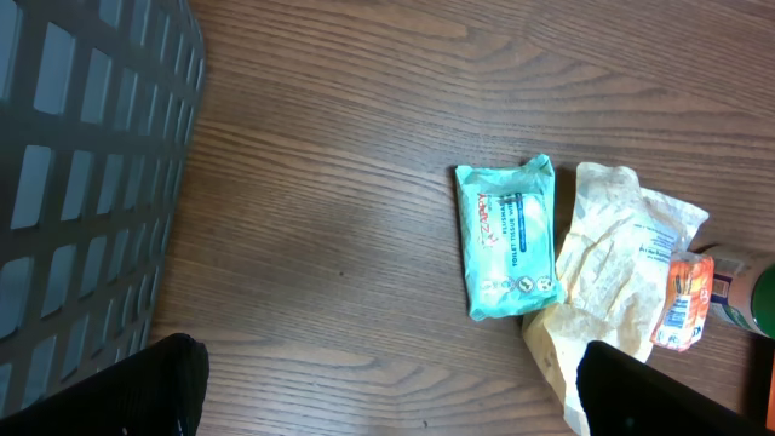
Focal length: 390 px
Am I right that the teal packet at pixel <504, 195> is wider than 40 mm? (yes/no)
Yes
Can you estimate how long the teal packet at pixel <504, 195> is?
119 mm
